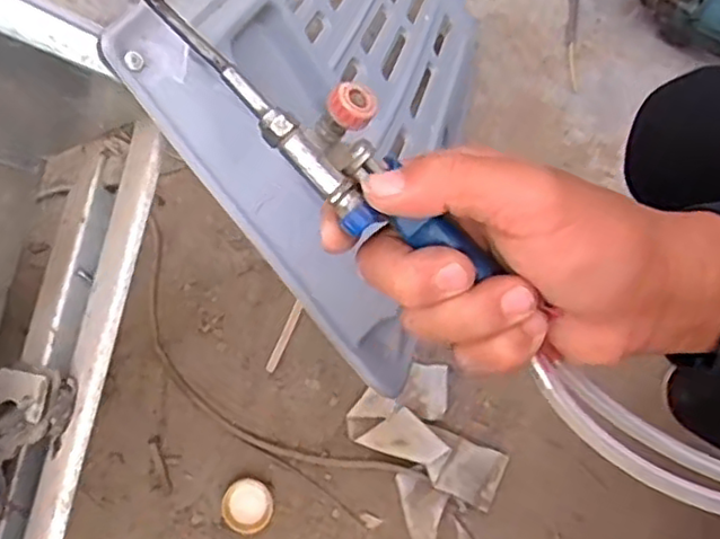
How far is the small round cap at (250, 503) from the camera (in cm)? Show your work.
Endpoints: (247, 477), (247, 536)
Real size: about 5.8 cm
Size in pixels = 536 - 477 = 59 px
Focal length: about 730 px
Distance from the camera = focal length * real size / size in pixels = 730 * 5.8 / 59 = 71.8 cm
